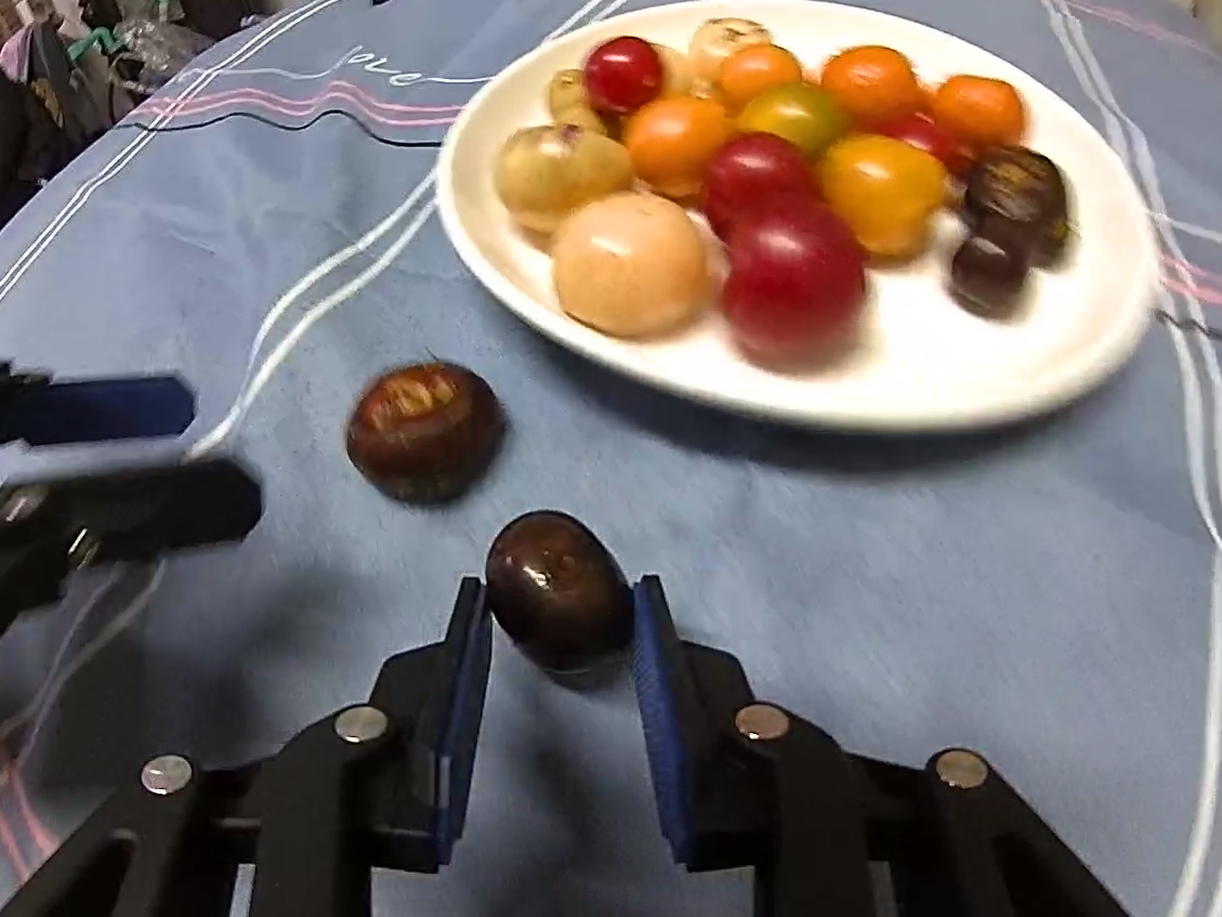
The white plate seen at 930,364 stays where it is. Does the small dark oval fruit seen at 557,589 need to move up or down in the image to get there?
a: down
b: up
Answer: b
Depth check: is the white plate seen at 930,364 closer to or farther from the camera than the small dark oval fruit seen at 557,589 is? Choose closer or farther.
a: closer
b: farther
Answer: b
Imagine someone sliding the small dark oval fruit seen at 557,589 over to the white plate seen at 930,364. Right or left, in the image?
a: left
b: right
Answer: b
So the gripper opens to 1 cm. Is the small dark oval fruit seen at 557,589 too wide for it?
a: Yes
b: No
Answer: a
